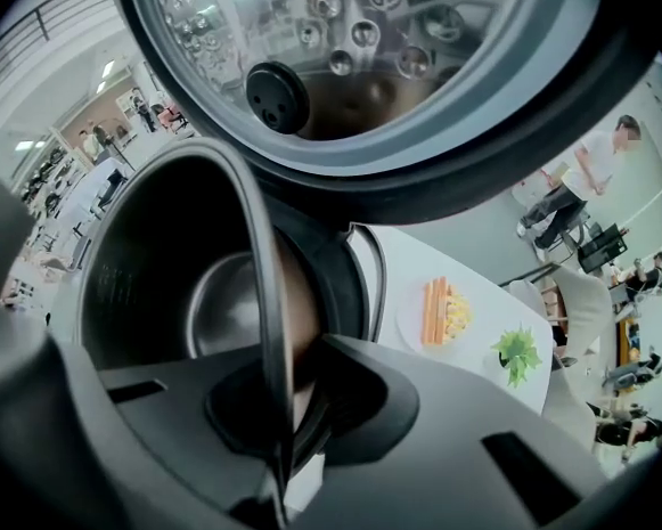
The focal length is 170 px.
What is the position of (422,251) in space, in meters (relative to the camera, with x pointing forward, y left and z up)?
(0.351, -0.199, 0.028)

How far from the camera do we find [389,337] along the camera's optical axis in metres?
0.283

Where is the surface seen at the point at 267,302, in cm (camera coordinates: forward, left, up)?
(12.3, 4.8, -2.9)

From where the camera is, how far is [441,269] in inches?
13.19

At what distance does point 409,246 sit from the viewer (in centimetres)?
35.4

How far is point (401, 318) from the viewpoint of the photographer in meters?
0.294

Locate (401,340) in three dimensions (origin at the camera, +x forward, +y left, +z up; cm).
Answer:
(28.0, -12.4, -13.2)

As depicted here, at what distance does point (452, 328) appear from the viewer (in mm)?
224

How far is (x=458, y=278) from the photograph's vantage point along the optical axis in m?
0.328

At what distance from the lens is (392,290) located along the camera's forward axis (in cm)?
31.6

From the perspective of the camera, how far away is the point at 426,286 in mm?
311

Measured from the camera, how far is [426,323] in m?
0.275
